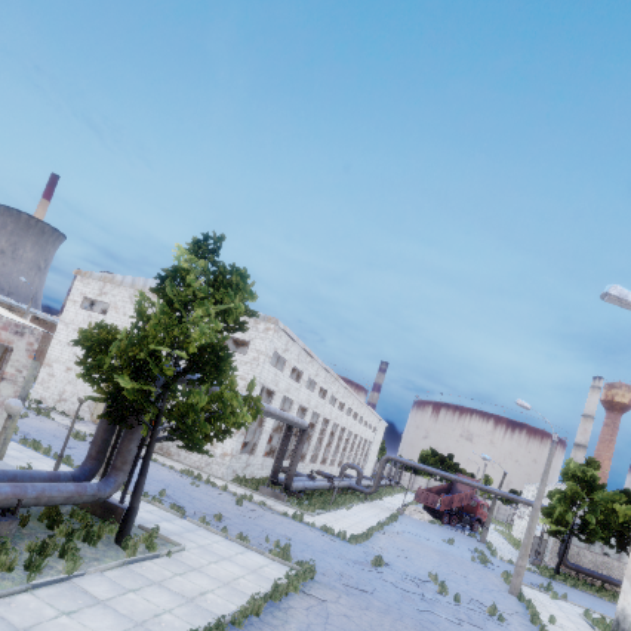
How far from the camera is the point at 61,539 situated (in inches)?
438

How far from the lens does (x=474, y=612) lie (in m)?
17.9

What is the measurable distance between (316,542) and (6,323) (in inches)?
616

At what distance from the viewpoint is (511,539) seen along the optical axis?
188 ft

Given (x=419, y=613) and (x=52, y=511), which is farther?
(x=419, y=613)

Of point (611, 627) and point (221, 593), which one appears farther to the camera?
point (611, 627)

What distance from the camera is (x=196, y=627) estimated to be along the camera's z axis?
9.07 m

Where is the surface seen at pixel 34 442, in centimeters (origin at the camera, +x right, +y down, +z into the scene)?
(-1292, 585, 2023)

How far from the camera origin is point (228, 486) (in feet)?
91.6

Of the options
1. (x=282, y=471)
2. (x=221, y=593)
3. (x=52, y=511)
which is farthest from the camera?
(x=282, y=471)

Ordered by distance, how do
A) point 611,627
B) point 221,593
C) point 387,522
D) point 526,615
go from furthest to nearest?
1. point 387,522
2. point 611,627
3. point 526,615
4. point 221,593

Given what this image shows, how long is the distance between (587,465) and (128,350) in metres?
40.0

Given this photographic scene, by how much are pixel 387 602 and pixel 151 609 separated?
9.40 m

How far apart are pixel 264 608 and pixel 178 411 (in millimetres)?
5787

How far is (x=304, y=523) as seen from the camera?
2433 centimetres

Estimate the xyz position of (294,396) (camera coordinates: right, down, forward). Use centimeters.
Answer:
(-195, 698, 3910)

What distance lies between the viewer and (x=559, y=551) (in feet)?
137

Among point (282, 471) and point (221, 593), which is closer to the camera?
point (221, 593)

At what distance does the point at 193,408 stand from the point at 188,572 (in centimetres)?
451

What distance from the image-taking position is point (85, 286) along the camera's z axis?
125 feet

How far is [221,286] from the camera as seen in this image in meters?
13.9

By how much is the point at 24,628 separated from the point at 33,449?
50.1 ft

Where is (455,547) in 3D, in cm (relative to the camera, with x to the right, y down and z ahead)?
(1069, 1805, 3541)
